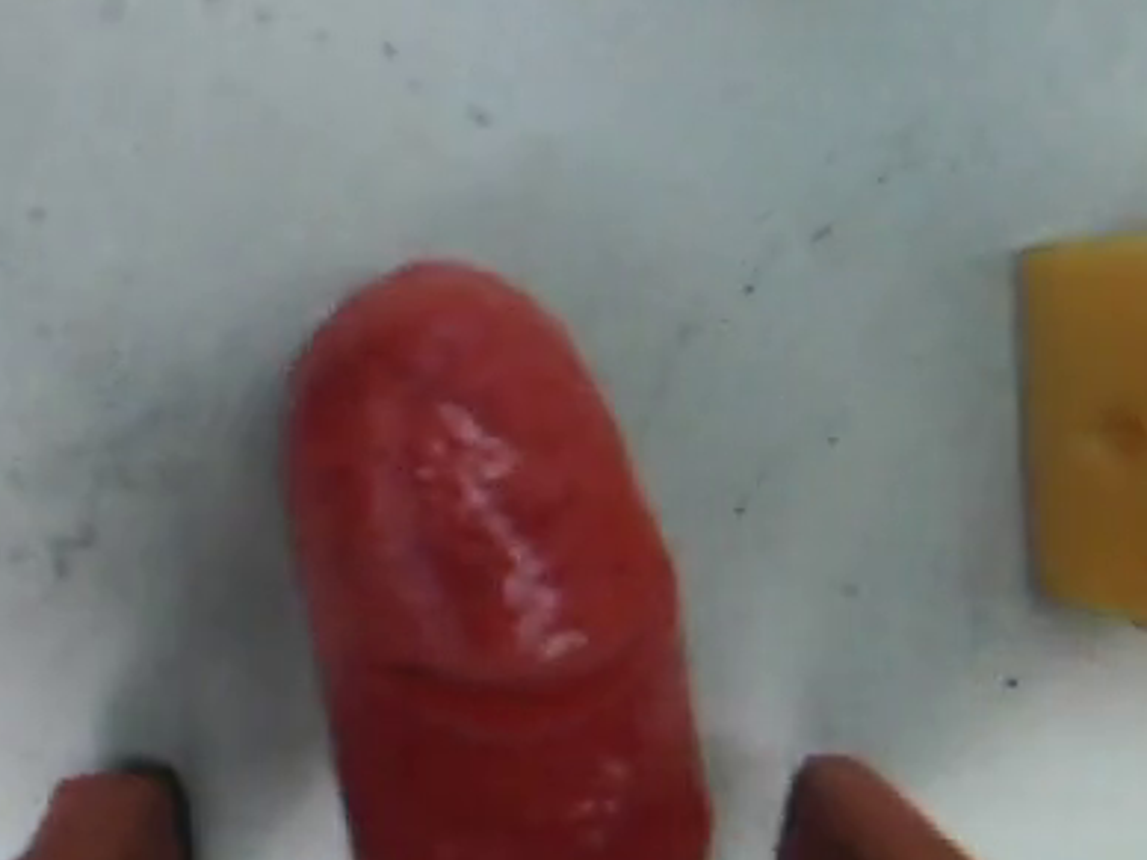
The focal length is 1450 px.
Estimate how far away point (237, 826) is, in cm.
12.3
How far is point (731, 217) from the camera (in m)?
0.119
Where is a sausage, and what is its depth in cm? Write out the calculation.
Position in the image: (504, 826)
Opposite edges: (342, 779), (696, 752)
Size in pixels = √((696 - 342)² + (779 - 752)²) = 355 px
True size ≈ 2.6 cm
Distance from the camera = focal length · true size / size in pixels = 1450 · 2.6 / 355 = 10.6 cm
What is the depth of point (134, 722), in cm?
12.0
